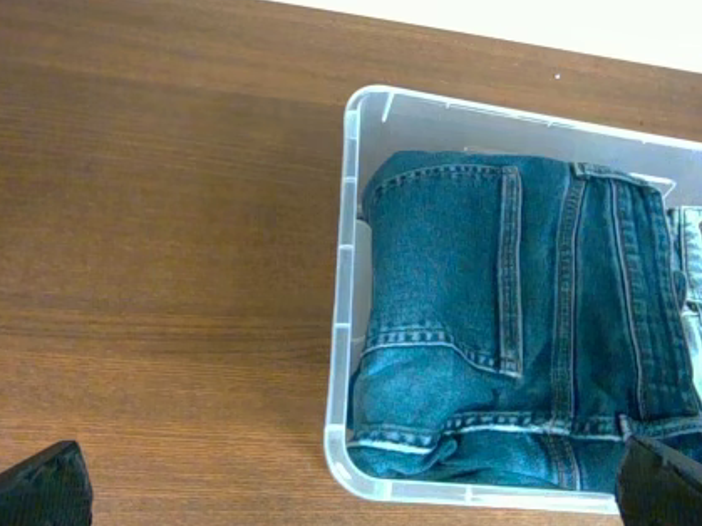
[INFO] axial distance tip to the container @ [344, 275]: 21.6 centimetres.
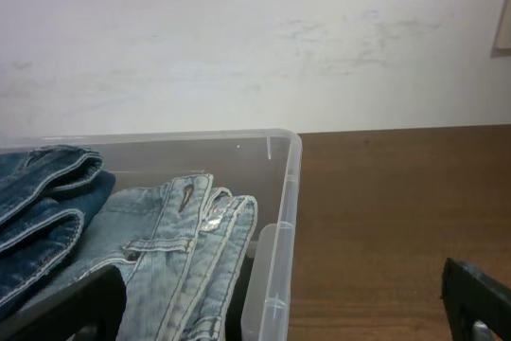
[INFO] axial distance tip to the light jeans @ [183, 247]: 10.3 centimetres.
